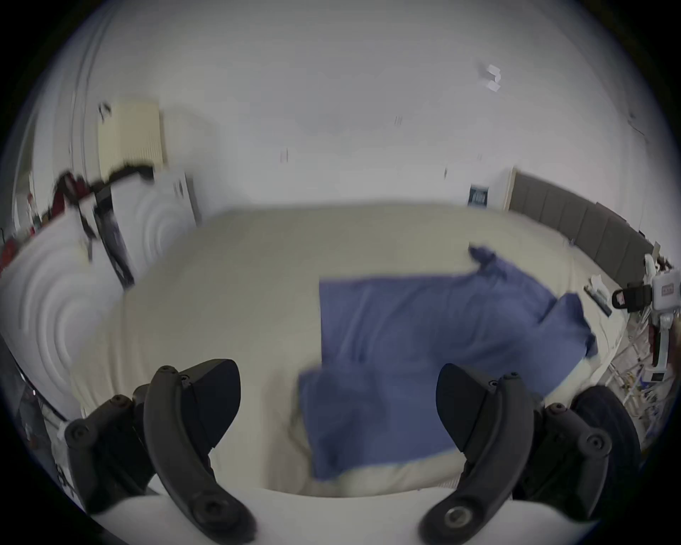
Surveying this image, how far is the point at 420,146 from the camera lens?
97.1 centimetres

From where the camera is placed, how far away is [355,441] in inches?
7.36

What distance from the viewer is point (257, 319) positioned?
362 mm

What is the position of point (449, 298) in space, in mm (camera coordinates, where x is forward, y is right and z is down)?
(394, 236, 55)

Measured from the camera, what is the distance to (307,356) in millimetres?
300

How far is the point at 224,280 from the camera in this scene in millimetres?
463

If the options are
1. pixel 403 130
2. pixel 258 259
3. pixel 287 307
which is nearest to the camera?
pixel 287 307

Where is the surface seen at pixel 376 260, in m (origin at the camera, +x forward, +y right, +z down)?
(0.522, 0.093, -0.033)

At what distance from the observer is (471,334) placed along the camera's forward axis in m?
0.315

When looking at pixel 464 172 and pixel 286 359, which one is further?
pixel 464 172

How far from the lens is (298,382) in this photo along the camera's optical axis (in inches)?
10.36

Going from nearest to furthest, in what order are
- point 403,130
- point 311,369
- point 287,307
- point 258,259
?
point 311,369 → point 287,307 → point 258,259 → point 403,130

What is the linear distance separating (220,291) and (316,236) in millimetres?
346

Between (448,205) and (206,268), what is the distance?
4.092ft

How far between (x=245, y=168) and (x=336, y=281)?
0.986m

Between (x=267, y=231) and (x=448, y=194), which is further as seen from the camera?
(x=448, y=194)

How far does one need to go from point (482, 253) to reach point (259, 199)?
115.5 cm

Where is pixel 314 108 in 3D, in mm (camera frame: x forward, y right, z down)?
(832, -143, -881)

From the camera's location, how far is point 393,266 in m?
0.501

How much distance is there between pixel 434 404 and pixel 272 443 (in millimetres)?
224

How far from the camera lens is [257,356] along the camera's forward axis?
0.969 feet

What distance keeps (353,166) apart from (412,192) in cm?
39.8

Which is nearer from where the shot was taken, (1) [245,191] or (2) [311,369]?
(2) [311,369]
